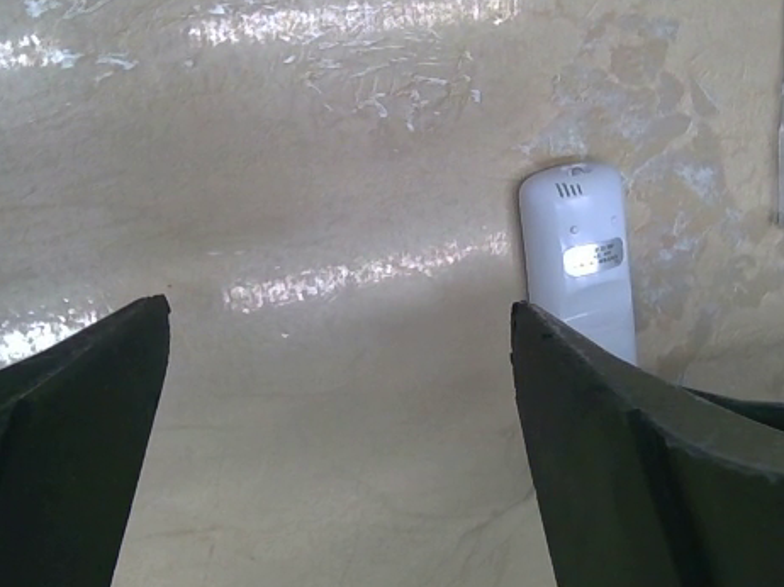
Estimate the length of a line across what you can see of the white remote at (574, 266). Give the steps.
Actual size ~ 4.3 cm
Opposite edges: (526, 271), (629, 261)
Apparent size = sqrt((629 - 526)**2 + (271 - 261)**2) = 103 px
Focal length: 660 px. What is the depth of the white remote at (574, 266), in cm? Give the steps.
Depth = focal length * actual size / apparent size = 660 * 4.3 / 103 = 27.6 cm
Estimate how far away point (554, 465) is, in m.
0.114
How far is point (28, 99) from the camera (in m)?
0.220
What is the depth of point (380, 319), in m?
0.268
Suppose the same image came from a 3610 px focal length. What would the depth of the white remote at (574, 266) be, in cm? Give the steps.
Depth = focal length * actual size / apparent size = 3610 * 4.3 / 103 = 150.7 cm
